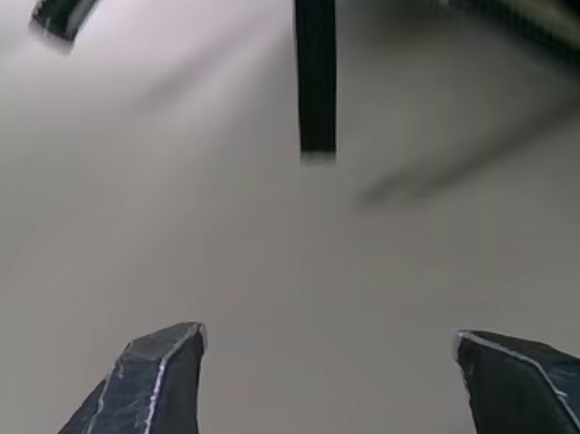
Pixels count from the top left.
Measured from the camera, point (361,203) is seven inches away.
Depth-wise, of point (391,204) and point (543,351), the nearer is point (543,351).
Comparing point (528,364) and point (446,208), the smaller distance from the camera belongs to point (528,364).
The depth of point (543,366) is three inches.
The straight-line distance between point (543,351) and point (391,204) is four inches.
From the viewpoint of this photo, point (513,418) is three inches away.
